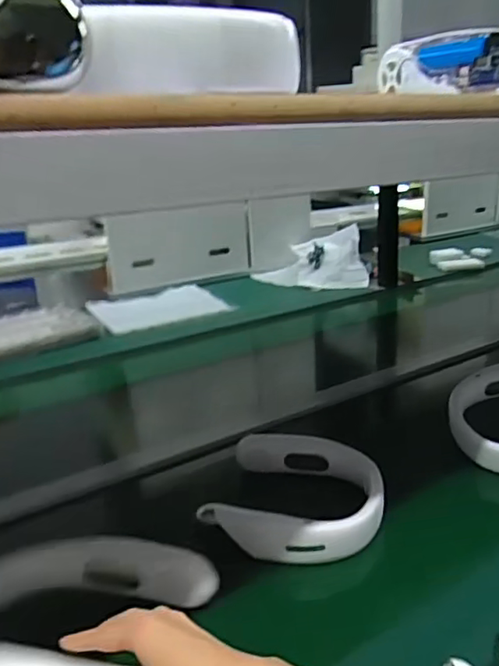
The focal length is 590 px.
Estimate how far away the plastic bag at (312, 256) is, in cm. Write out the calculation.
Edge pixels: (251, 277), (359, 251)
Real size ~ 33.0 cm
Size in the image = sqrt((359 - 251)**2 + (277 - 251)**2) = 111 px
Depth = focal length * real size / size in the image = 590 * 33.0 / 111 = 175.4 cm
